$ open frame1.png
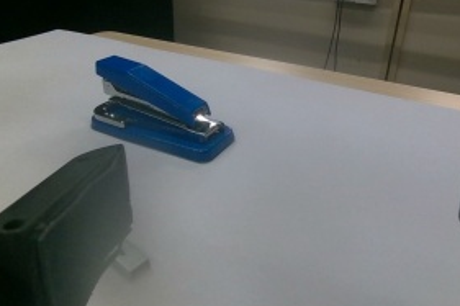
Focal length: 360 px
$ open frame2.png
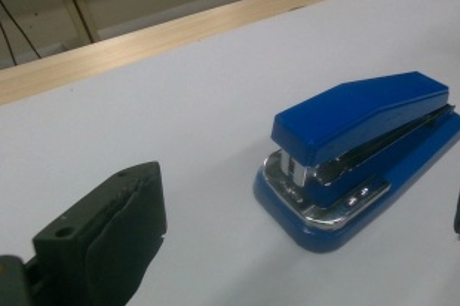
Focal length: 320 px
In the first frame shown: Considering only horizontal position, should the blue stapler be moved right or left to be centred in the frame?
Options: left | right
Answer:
right
